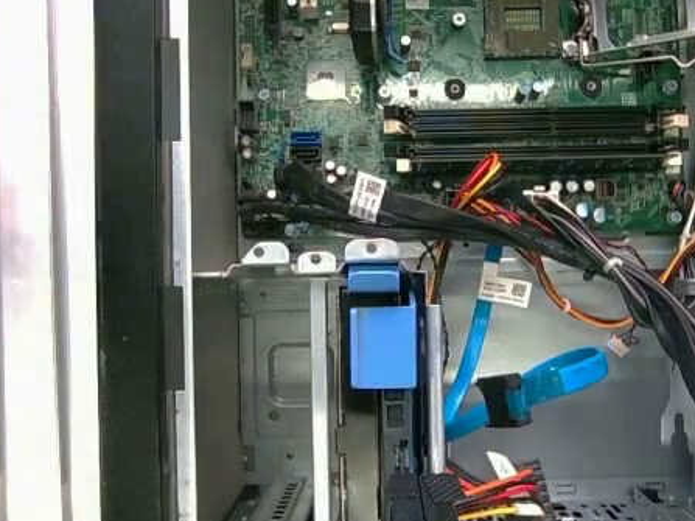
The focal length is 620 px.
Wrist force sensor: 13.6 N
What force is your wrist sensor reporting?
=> 13.6 N
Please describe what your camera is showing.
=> The inside of a computer is in view, with a green circuit board at the top, bundles of black and coloured wires, a flat blue cable, and a blue plastic piece in a metal bay.
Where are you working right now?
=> I'm looking into the open case of a desktop computer.
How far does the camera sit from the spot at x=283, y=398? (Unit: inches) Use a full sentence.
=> The z-distance from the camera to the spot at x=283, y=398 is 14.0in.
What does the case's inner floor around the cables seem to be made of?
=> Grey metal
